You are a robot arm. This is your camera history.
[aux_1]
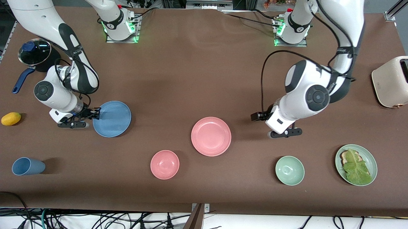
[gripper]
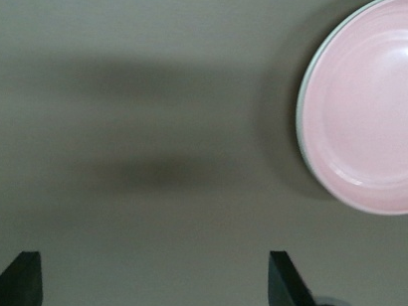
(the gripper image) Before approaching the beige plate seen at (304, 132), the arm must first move one hundred eighteen millimetres right and thirty-one millimetres up.
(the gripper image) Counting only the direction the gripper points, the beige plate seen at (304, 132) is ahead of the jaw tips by one hundred seventy-six millimetres.
